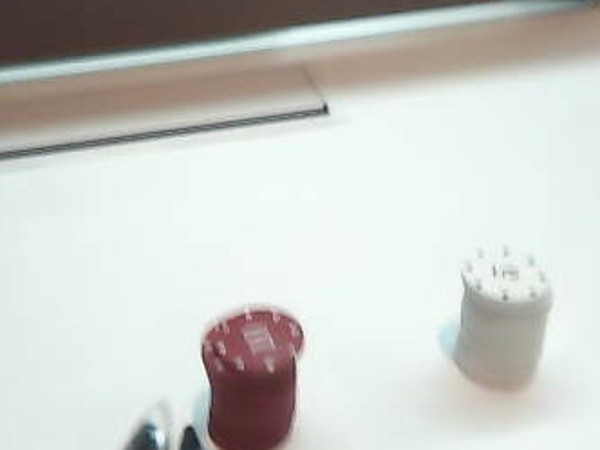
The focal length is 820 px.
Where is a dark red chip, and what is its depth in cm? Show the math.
Position in the image: (252, 349)
Opposite edges: (210, 381), (295, 381)
Size in pixels = 295 - 210 = 85 px
Real size: about 3.6 cm
Distance from the camera = focal length * real size / size in pixels = 820 * 3.6 / 85 = 34.7 cm
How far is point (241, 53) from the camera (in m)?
0.749
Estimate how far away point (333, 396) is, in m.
0.390
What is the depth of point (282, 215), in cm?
52.2
